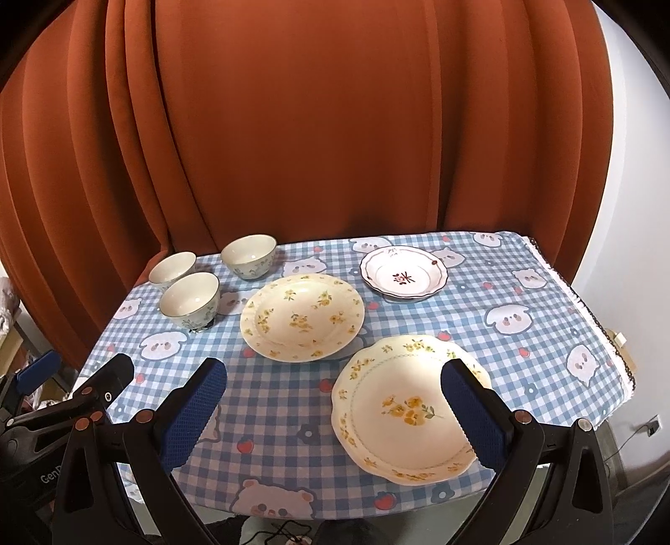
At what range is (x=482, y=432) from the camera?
0.068 m

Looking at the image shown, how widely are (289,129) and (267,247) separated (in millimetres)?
270

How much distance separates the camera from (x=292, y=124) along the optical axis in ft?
1.530

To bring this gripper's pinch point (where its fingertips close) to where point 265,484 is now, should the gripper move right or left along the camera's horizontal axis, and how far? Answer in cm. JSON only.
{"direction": "left", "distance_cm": 8.1}

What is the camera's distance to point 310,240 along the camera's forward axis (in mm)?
672

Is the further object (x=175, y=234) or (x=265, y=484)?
(x=175, y=234)

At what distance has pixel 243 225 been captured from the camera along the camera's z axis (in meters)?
0.625

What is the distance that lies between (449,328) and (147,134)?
2.473ft

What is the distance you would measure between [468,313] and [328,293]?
263 millimetres

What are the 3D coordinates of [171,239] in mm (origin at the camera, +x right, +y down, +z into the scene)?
(-445, -132, 600)

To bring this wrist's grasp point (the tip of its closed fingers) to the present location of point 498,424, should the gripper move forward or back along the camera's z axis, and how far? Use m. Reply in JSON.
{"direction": "back", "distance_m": 0.068}

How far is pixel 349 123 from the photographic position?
1.544 feet

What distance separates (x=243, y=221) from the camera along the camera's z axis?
24.24 inches

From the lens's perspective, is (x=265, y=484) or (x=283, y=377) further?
(x=283, y=377)

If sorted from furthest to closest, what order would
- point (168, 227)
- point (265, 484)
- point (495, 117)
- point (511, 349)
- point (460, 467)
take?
point (168, 227)
point (495, 117)
point (511, 349)
point (265, 484)
point (460, 467)

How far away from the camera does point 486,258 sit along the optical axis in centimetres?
57.0

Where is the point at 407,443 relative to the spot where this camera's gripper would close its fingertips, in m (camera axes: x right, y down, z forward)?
(0.089, 0.153, 0.134)

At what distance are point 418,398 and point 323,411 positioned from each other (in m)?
0.129

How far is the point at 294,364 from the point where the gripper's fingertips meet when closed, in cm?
26.9

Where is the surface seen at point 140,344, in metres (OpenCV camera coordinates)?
(-0.397, 0.118, 0.414)

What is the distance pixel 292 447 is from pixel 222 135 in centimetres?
59.9

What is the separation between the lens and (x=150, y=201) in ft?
1.641

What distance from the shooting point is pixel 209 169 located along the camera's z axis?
1.674ft

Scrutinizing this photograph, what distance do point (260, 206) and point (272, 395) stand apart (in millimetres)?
444

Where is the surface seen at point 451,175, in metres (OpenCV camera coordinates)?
(0.306, -0.289, 0.573)

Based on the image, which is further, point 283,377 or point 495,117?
point 495,117

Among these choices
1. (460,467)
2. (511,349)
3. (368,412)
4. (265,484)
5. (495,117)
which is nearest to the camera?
(460,467)
